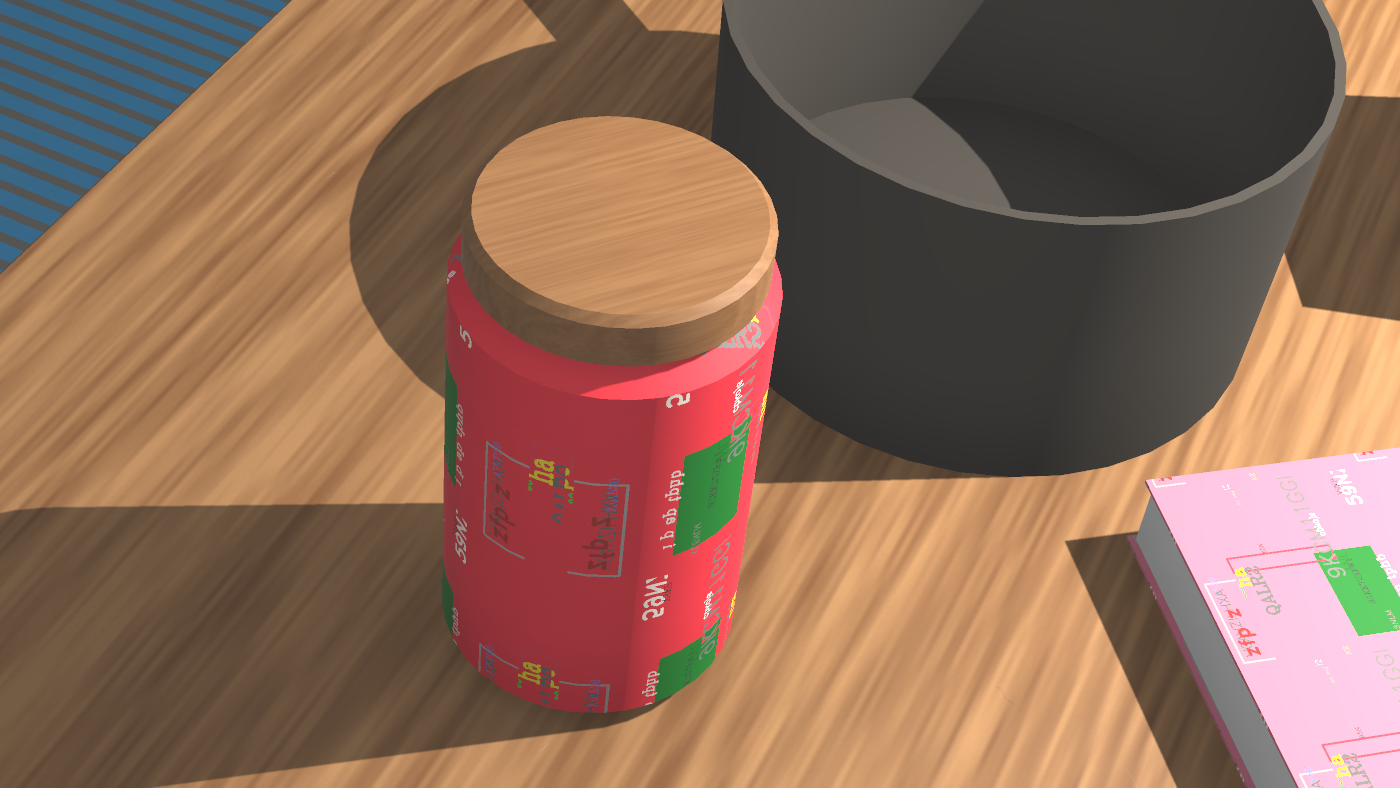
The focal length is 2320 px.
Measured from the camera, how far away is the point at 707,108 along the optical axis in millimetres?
742

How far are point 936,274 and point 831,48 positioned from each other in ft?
0.499

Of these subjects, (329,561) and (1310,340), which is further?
(1310,340)

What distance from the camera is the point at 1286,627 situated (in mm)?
580

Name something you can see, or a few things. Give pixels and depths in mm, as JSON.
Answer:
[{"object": "jar", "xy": [604, 408], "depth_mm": 489}]

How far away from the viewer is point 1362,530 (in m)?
0.606

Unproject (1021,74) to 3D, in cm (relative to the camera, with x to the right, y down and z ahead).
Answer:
(10.3, -10.2, 74.1)

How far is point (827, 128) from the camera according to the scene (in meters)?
0.734

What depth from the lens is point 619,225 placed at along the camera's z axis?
0.495 meters

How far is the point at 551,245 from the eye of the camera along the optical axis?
0.489 metres

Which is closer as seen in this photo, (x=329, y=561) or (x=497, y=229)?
(x=497, y=229)

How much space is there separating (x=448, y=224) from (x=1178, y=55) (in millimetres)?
227

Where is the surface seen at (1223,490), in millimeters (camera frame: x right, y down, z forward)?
(138, 25, 612)

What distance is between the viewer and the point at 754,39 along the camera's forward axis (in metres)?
0.683

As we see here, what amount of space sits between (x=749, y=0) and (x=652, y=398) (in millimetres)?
211

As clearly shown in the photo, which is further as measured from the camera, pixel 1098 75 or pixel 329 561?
pixel 1098 75

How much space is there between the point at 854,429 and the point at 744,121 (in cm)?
9.2

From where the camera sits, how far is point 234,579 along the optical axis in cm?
59.1
